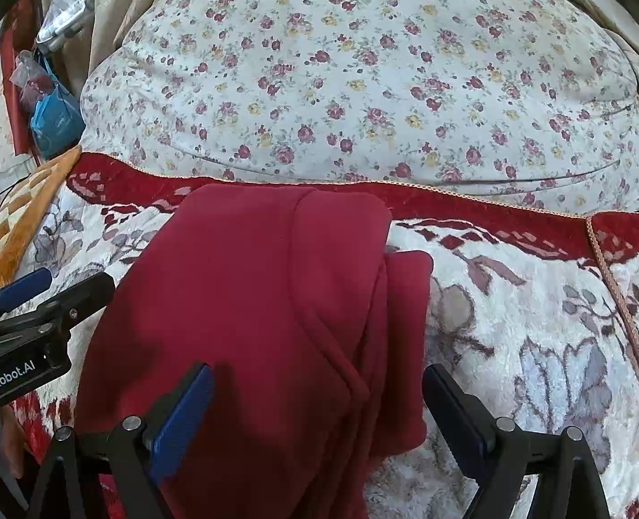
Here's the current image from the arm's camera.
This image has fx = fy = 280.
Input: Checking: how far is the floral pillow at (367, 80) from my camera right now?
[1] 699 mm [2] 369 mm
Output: [2]
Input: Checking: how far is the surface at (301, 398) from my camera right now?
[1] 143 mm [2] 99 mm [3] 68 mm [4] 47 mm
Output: [2]
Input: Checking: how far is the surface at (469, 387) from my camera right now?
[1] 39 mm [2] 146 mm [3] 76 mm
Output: [2]
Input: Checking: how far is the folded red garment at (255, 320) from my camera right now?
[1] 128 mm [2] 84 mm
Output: [1]
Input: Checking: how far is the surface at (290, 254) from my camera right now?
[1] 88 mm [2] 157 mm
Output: [2]
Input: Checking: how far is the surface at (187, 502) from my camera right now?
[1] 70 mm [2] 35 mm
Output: [1]
